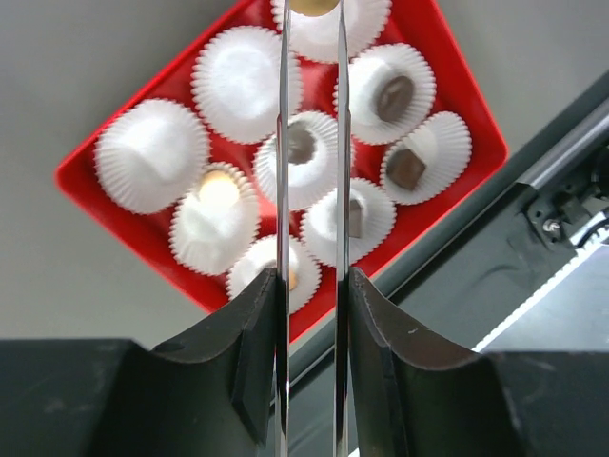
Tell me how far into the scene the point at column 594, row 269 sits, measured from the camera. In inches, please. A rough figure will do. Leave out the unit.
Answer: 17
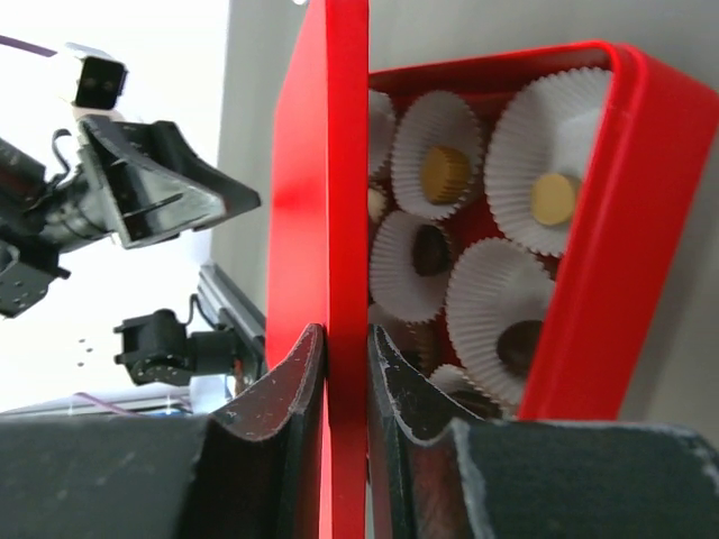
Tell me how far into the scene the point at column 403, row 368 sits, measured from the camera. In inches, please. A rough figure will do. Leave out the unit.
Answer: 4
